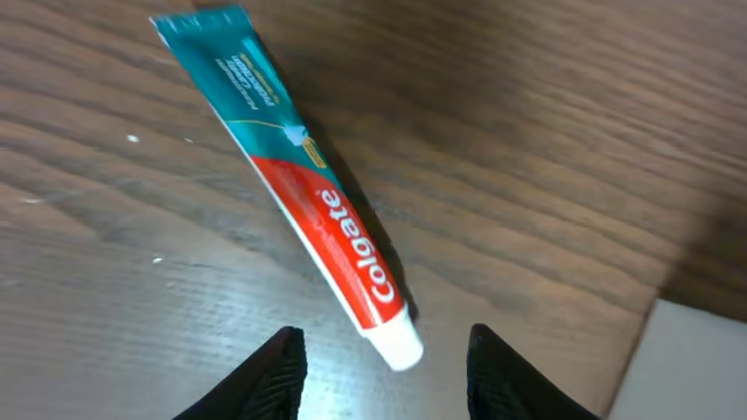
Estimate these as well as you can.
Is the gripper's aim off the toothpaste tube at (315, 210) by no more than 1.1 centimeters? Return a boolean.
False
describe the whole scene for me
a red and teal colgate tube with a white cap lies at an angle on a dark brown wooden surface. two black gripper fingers poke in from the bottom edge, and part of a plain pale grey object shows in the lower right corner. light reflects off the wood on the lower left.
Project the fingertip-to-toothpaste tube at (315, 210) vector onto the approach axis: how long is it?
4.3 centimeters
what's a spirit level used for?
it's used to check whether a surface is perfectly horizontal or vertical.
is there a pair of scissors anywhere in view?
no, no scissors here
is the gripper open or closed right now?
it's open, with a clear gap between the two black fingers.
